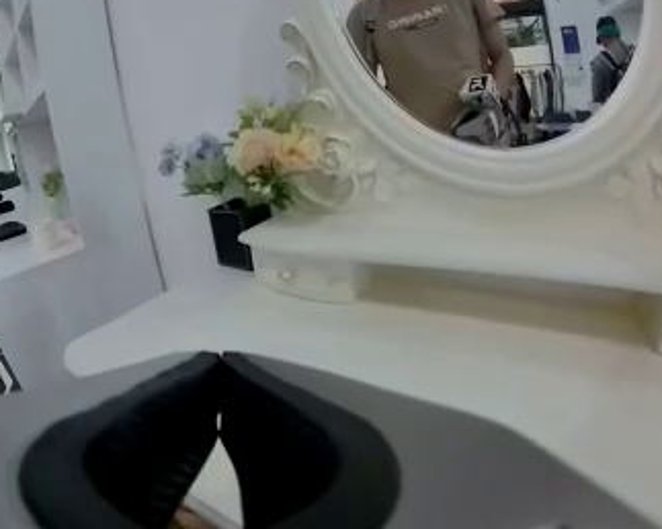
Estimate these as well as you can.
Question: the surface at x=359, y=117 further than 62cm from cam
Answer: No.

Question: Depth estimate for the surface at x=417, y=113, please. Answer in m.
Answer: 0.427

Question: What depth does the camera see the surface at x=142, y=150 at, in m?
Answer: 0.803

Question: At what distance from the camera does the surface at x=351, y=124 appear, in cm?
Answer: 45.3

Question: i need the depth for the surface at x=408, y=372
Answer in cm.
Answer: 35.7

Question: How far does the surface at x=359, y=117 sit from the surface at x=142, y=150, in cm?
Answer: 74.1

